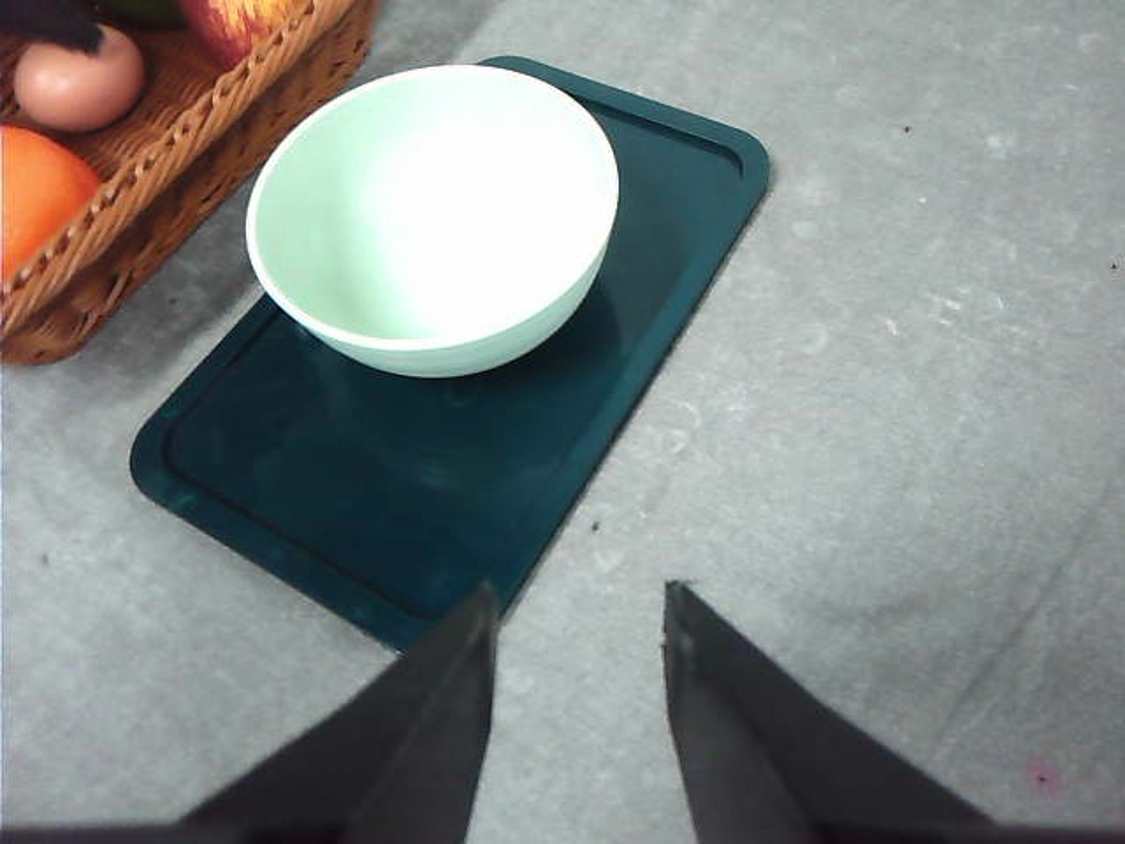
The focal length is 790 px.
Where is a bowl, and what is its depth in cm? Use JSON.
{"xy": [431, 218], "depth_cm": 34.0}
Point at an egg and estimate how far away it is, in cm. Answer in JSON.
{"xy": [67, 88], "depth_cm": 36.4}
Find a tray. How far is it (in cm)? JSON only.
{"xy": [389, 493], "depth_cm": 29.7}
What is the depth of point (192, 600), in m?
0.285
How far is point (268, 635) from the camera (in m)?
0.278
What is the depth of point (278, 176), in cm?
30.1
